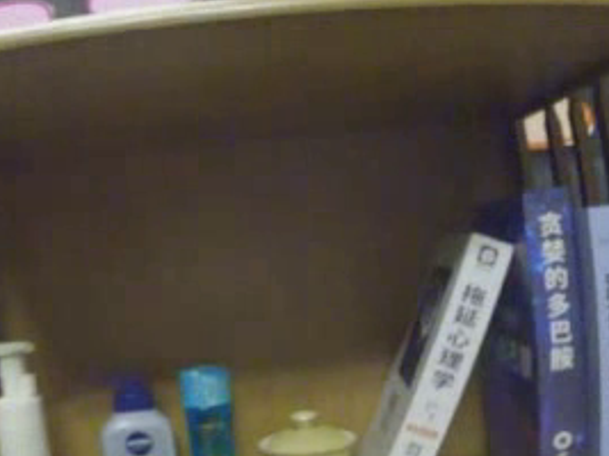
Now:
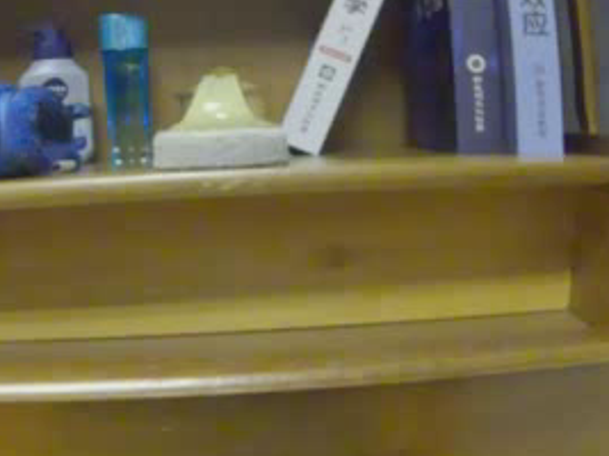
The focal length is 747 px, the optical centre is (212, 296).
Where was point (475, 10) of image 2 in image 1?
[565, 385]
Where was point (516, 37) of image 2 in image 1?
[605, 417]
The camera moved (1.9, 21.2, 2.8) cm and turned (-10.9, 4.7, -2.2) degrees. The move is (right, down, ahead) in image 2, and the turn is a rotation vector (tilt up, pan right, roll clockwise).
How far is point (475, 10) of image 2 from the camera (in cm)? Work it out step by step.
Match in image 1: (565, 385)
Lens distortion: too large to triangulate
Estimated depth ≈ 46.1 cm
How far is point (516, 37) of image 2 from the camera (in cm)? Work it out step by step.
Match in image 1: (605, 417)
Lens distortion: too large to triangulate
Estimated depth ≈ 44.0 cm
